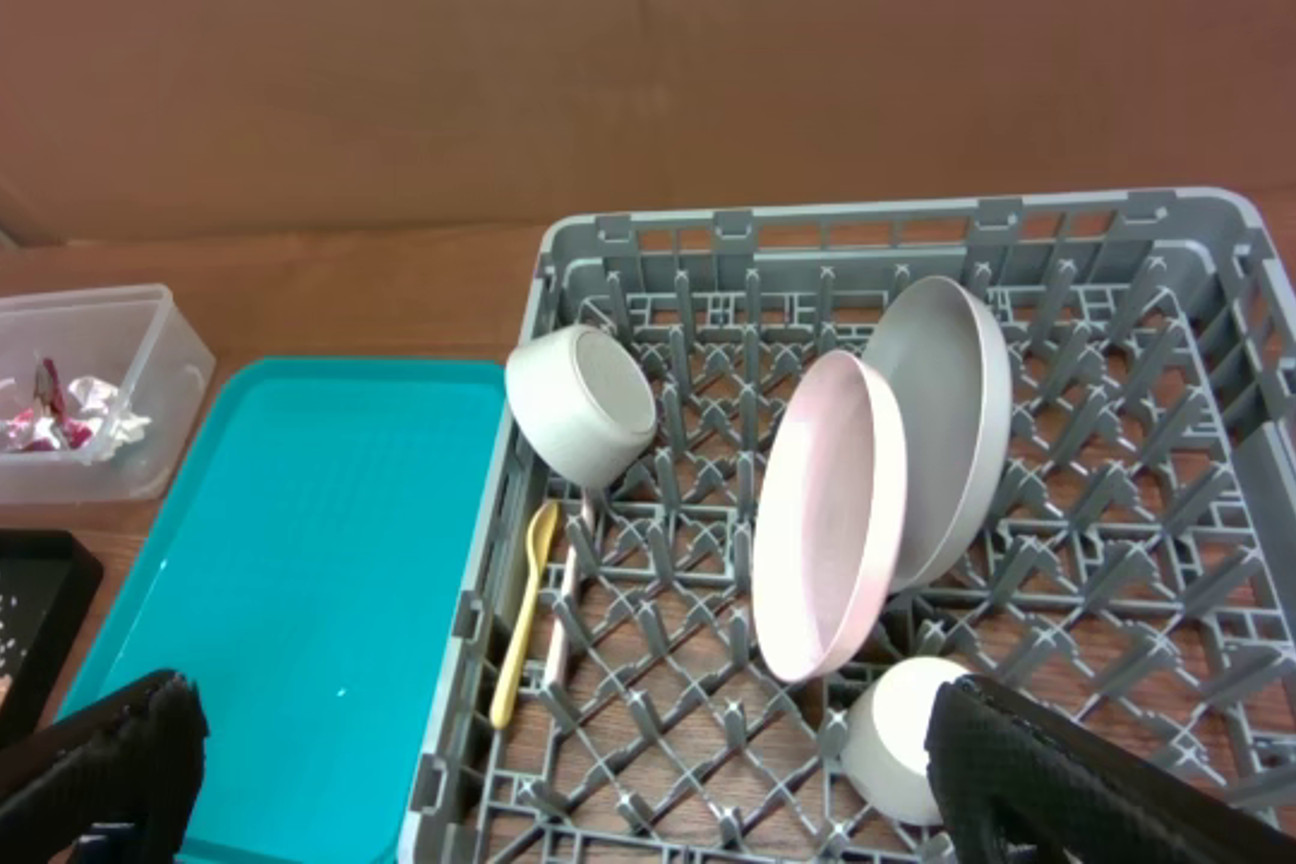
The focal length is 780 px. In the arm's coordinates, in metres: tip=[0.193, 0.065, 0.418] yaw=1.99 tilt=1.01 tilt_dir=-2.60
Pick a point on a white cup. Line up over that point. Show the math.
White cup: at (579, 392)
Going straight down, the gripper lands: below the image
Offset right in the image ≈ -0.054 m
Offset up in the image ≈ 0.268 m
Image right, in the arm's axes = (cos(yaw), sin(yaw)) = (cos(1.99), sin(1.99)) = (-0.407, 0.913)
Image up, in the arm's axes = (-sin(yaw), cos(yaw)) = (-0.913, -0.407)
Move = offset right · image right + offset up · image up = -0.054 · (-0.407, 0.913) + 0.268 · (-0.913, -0.407) = (-0.223, -0.158) m
Target = tip + move = (0.193, 0.065) + (-0.223, -0.158) = (-0.030, -0.093) m
Distance to move = √((-0.223)² + (-0.158)²) = 0.273 m
Already lined up (within 0.02 m)? 0.273 ≥ 0.02, so no
